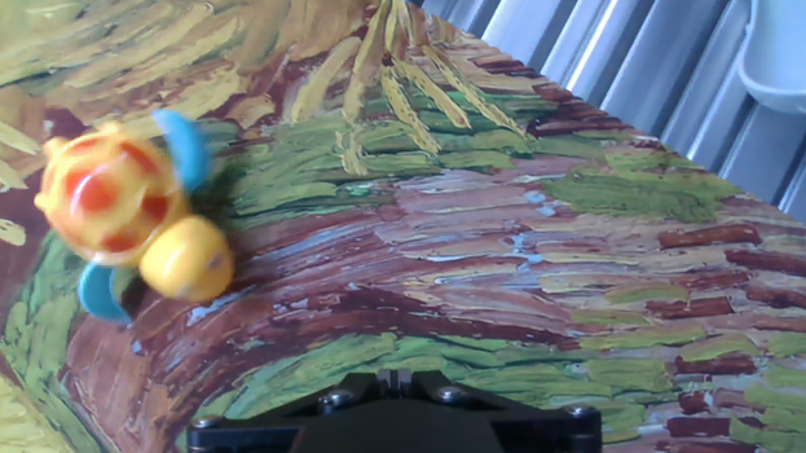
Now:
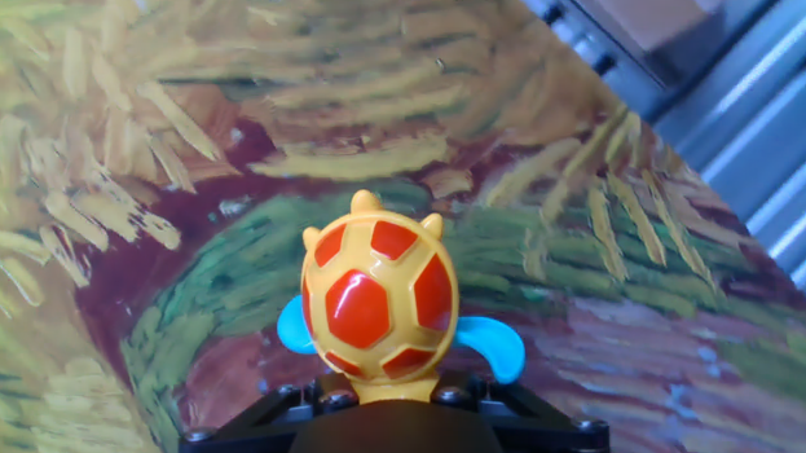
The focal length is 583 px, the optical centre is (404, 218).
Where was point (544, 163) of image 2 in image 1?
[333, 67]
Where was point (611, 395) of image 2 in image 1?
[457, 260]
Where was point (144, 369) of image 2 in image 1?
[26, 362]
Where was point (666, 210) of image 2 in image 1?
[456, 77]
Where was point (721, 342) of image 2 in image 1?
[545, 182]
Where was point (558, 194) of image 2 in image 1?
[354, 92]
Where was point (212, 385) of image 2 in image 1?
[90, 357]
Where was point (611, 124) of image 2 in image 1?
[381, 14]
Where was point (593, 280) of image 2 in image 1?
[409, 160]
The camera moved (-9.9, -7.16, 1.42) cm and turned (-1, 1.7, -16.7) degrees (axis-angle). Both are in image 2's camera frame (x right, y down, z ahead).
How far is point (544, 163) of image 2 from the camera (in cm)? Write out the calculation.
In image 1: (333, 67)
Lens distortion: small
With the camera's turn undone = (333, 67) rotated by (1, -1.7, 16.7) degrees = (364, 39)
Shift in x = 364 − 544 = -180 px
Pixels from centre = 364 − 404 = -40 px
Depth = (focal length × move right − pixels from centre × move ahead) / shift = (583 × (-9.9) − (-40) × 1.42) / (-180) = (-5771.7 − (-56.8)) / (-180) = -5714.9 / (-180) = 31.7 cm
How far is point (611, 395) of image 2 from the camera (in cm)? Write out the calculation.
In image 1: (457, 260)
Lens distortion: small
With the camera's turn undone = (457, 260) rotated by (1, -1.7, 16.7) degrees = (427, 261)
Shift in x = 427 − 611 = -184 px
Pixels from centre = 427 − 404 = 23 px
Depth = (focal length × move right − pixels from centre × move ahead) / shift = (583 × (-9.9) − 23 × 1.42) / (-184) = (-5771.7 − 32.66) / (-184) = -5804.36 / (-184) = 31.5 cm
